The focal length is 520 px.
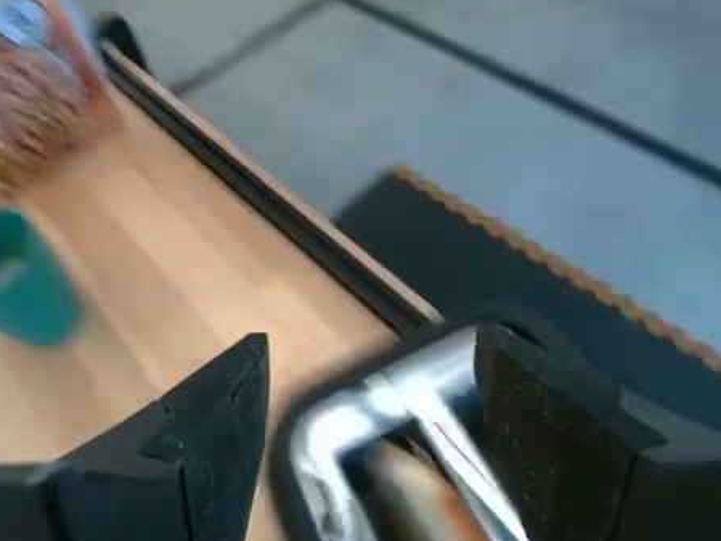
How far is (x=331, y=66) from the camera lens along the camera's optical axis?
2029 millimetres

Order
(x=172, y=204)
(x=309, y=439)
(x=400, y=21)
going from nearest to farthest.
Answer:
1. (x=309, y=439)
2. (x=172, y=204)
3. (x=400, y=21)

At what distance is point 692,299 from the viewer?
138.3 centimetres

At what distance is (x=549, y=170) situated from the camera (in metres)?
1.651

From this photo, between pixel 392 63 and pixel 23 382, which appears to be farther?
pixel 392 63

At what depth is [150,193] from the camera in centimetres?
49.6

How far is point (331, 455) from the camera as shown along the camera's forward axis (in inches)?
7.34

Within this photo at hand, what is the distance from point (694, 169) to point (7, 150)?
1758 mm

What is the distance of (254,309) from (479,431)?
0.877ft

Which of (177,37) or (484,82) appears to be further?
(177,37)

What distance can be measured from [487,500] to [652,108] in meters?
1.936

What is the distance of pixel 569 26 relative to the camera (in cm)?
205.1

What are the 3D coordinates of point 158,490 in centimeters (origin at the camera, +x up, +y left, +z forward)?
(-2.2, 2.0, 5.0)

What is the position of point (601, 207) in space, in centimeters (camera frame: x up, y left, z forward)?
(18.0, -69.0, 155.9)

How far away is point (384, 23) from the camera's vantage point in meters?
2.165

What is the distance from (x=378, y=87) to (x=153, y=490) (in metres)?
2.023

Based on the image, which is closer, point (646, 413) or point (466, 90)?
point (646, 413)

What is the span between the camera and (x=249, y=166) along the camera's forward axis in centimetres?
49.2

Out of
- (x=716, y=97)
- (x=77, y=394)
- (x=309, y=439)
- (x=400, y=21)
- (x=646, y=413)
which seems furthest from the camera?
(x=400, y=21)

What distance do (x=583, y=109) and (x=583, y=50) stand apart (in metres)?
0.328

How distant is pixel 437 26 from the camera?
2.127 m

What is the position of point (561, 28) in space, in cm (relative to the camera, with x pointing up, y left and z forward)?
(92.6, -76.1, 204.9)

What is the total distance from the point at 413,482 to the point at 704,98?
80.59 inches
